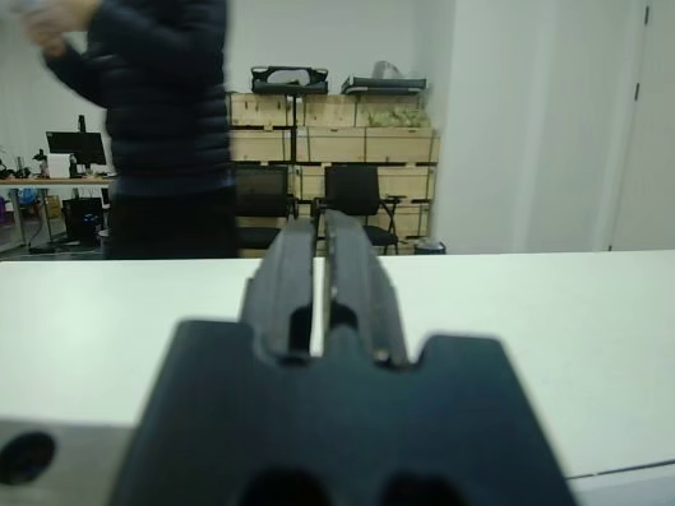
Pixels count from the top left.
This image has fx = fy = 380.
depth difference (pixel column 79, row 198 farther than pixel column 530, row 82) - 0.61 m
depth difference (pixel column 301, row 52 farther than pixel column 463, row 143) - 0.49 m
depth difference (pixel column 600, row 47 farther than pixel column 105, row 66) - 1.54 m
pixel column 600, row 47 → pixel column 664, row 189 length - 0.93 m
